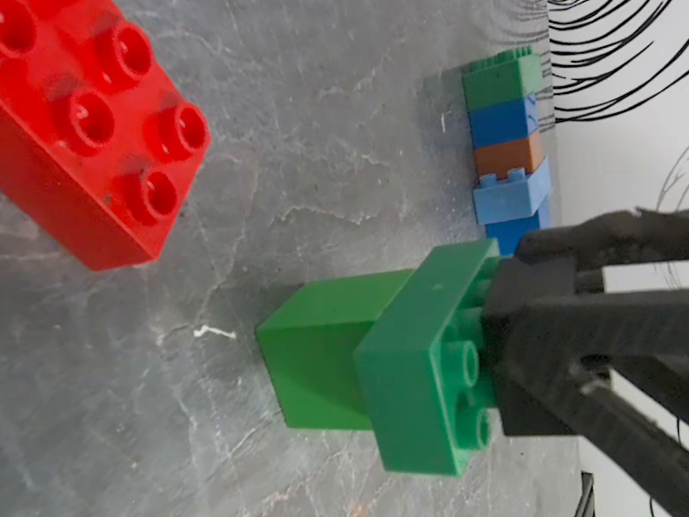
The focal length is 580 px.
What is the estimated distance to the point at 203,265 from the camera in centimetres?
14.7

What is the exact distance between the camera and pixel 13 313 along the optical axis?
10.2cm

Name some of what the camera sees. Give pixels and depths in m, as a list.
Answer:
- green square brick (312, 359): 0.157 m
- green oblong brick (421, 368): 0.125 m

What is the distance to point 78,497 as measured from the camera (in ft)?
0.35

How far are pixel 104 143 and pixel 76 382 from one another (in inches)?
1.75

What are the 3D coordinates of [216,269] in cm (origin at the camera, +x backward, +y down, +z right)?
(-15.1, 0.3, -3.3)

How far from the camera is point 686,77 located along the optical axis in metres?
0.62

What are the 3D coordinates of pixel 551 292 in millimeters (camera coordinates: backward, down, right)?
(-132, 8, 46)

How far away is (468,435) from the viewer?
0.13 meters

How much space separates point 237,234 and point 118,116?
5.8 centimetres

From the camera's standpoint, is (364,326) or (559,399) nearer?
(559,399)

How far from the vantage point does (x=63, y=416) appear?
0.11 meters

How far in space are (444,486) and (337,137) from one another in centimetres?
16.1

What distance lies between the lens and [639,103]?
25.03 inches

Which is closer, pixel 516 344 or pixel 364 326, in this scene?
pixel 516 344

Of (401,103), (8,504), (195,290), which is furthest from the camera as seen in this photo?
(401,103)

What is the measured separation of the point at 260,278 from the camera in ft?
0.55
